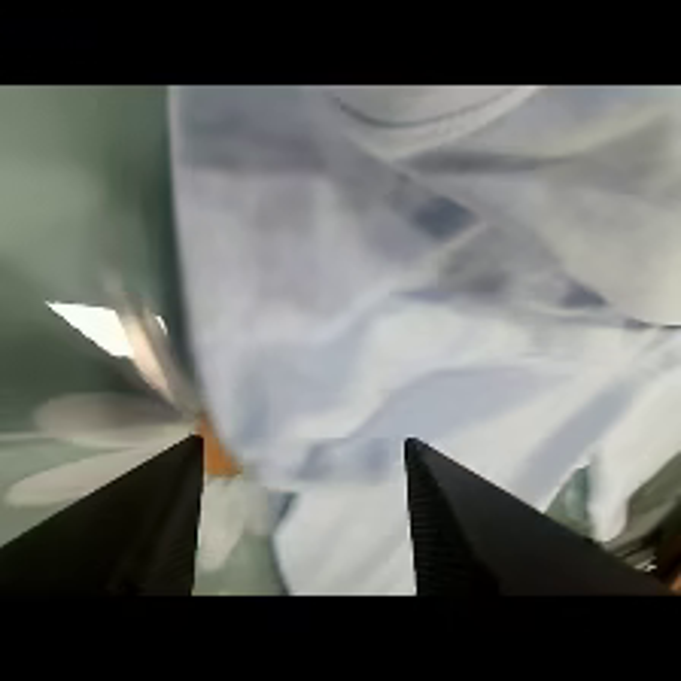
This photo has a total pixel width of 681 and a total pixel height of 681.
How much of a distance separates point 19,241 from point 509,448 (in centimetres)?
24.8

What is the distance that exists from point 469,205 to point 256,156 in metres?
0.07

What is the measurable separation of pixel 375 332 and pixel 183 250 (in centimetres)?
7.4

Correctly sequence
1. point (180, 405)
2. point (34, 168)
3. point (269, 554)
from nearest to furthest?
point (34, 168)
point (180, 405)
point (269, 554)

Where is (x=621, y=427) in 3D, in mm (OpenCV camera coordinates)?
(168, 41, 403)

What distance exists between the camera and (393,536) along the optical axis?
309 mm

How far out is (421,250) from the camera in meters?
0.20

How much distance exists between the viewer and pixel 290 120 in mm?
144

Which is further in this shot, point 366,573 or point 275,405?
point 366,573

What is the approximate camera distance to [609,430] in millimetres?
394

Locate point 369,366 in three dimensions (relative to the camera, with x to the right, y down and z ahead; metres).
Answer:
(0.015, 0.004, 0.216)

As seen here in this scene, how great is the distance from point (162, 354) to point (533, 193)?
4.65 inches

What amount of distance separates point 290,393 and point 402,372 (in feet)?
0.15

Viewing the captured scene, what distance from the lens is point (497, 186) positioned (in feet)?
0.65

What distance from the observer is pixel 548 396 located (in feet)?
1.03

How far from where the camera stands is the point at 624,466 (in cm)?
46.0

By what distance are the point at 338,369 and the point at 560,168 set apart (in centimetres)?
8.7

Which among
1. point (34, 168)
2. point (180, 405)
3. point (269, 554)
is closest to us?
point (34, 168)

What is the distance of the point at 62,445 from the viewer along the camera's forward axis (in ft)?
0.53

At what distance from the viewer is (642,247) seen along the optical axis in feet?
0.91

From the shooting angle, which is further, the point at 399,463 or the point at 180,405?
the point at 399,463

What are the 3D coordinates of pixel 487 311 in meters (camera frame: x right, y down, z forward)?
(0.055, -0.013, 0.237)
